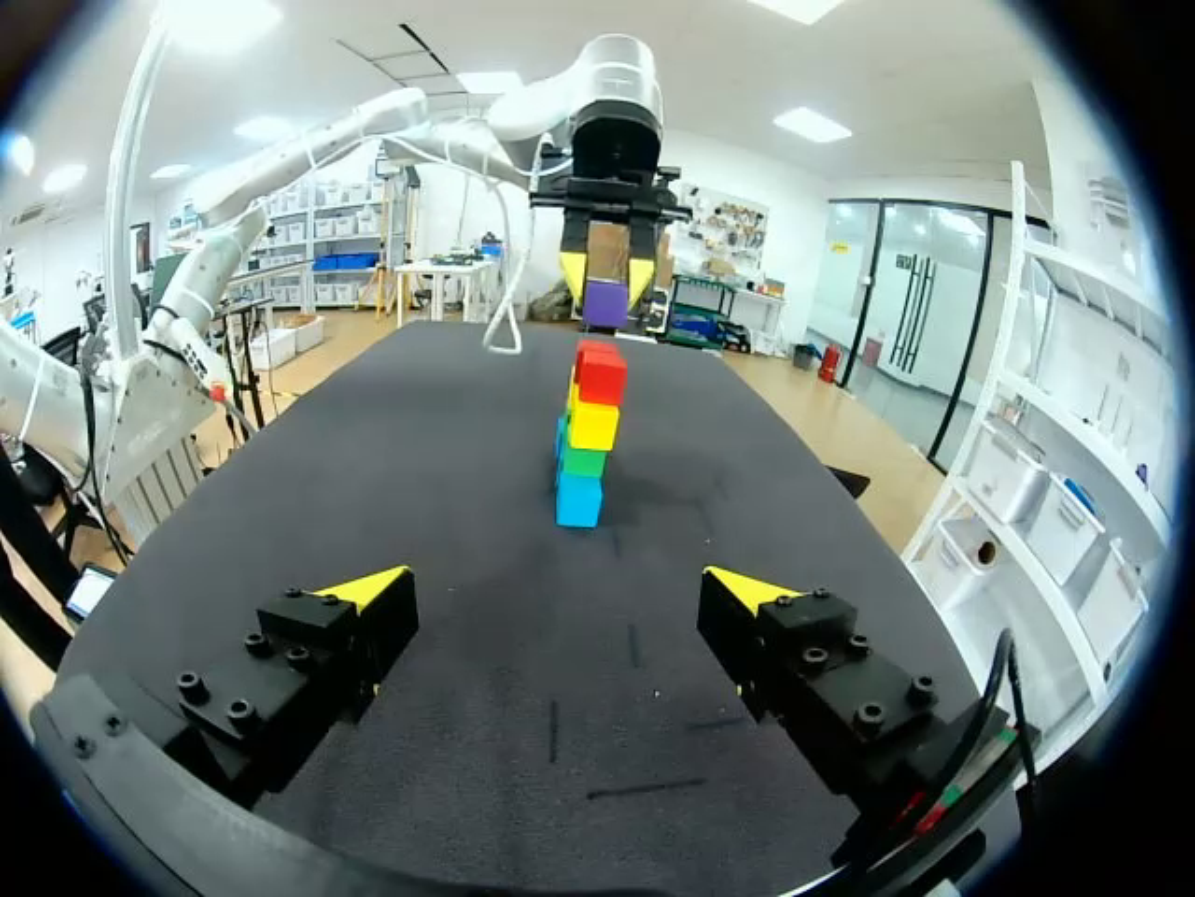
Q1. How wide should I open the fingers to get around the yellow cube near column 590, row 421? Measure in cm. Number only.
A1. 3.3

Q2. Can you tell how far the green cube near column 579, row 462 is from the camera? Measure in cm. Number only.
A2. 28.8

